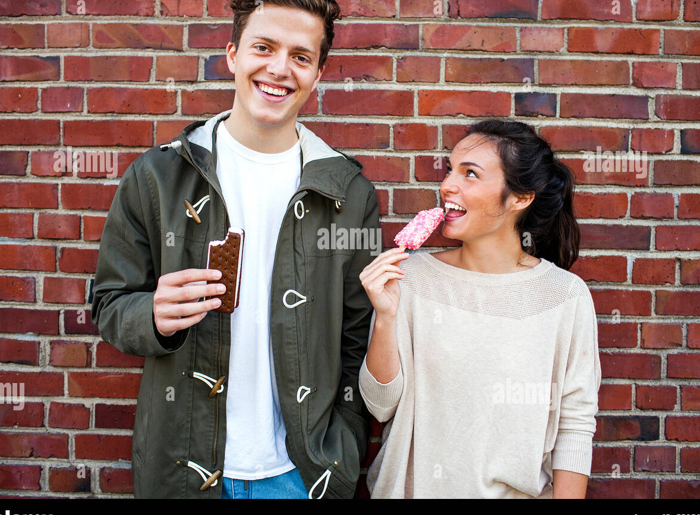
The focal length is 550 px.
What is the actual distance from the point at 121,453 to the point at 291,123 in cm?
179

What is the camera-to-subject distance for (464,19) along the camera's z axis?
266 cm

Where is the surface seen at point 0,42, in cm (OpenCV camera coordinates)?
(-168, -103, 266)

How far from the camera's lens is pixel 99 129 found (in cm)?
266

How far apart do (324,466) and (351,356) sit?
1.56ft

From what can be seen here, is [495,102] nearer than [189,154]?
No

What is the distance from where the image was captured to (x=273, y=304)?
7.27 ft

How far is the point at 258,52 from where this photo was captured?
2226 millimetres

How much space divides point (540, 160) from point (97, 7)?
219 centimetres

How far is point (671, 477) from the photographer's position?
272 centimetres

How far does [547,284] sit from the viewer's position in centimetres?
239

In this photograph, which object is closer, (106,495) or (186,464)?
(186,464)

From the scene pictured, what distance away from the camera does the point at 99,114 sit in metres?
2.67

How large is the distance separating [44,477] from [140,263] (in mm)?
1340

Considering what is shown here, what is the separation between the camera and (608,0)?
2.68m

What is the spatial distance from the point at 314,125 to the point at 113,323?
1285 mm

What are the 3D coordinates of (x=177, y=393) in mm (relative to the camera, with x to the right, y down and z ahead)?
(-686, 544, 2181)

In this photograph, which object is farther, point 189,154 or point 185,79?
point 185,79

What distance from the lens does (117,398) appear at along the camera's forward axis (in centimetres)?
269

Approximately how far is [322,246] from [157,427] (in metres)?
0.98

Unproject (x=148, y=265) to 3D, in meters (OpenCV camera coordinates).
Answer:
(-0.83, 0.03, 2.27)
